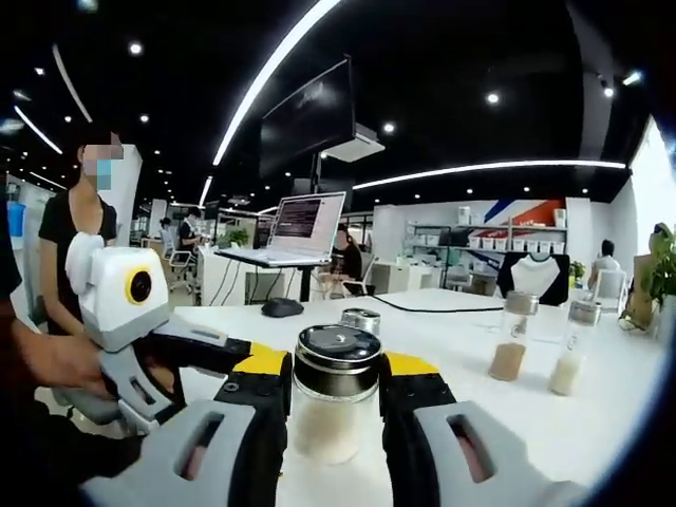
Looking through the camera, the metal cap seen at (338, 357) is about 0.09 m away.
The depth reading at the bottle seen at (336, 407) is 0.09 m.
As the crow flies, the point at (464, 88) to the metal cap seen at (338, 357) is 3.04 m.
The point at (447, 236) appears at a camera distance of 3.57 m.
